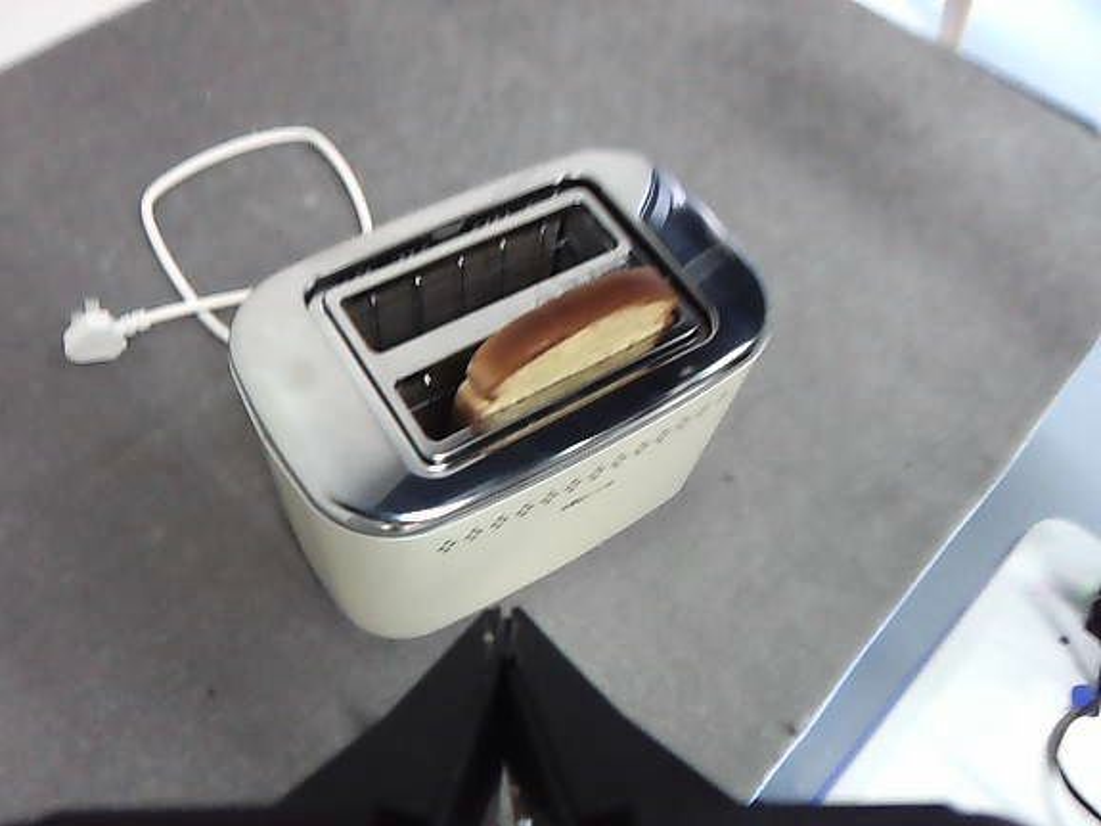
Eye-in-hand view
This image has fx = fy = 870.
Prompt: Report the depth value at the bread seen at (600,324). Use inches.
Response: About 14.3 in.

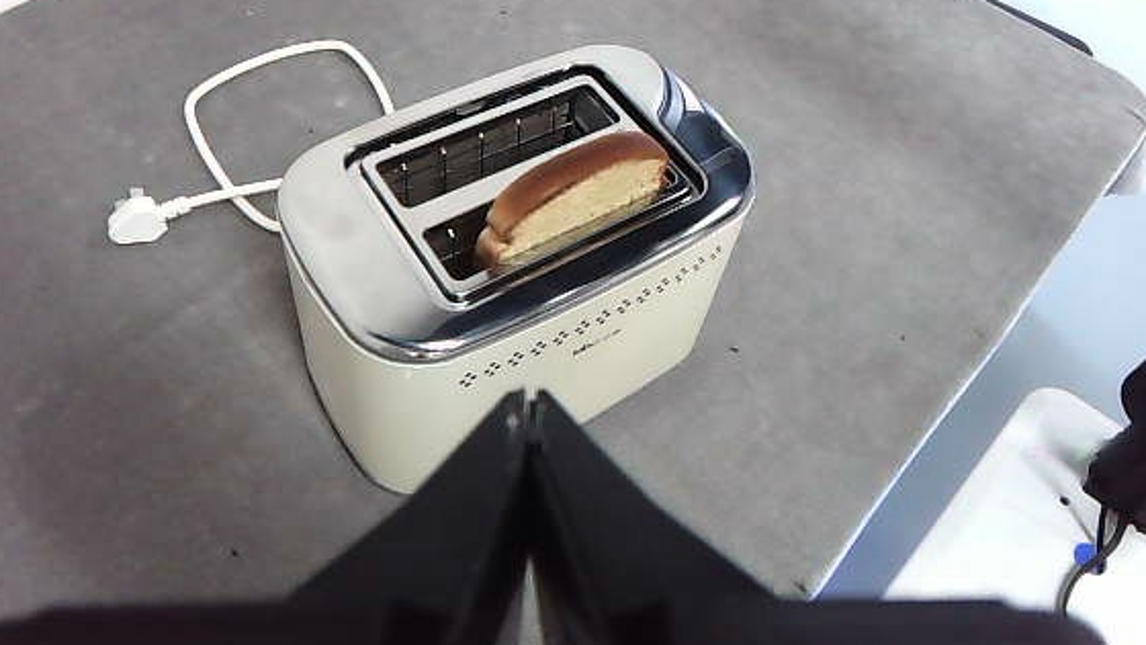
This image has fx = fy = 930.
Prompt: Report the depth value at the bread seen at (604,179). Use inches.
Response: About 17.7 in.

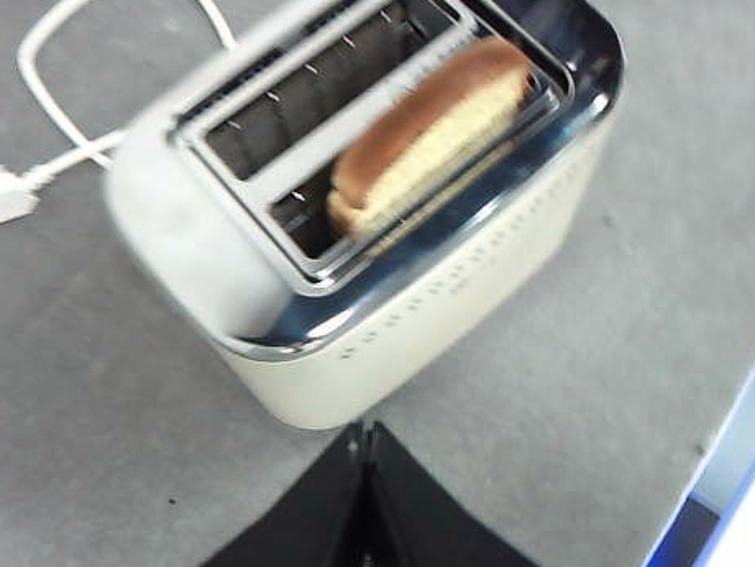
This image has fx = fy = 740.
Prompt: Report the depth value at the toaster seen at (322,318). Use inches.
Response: About 12.6 in.

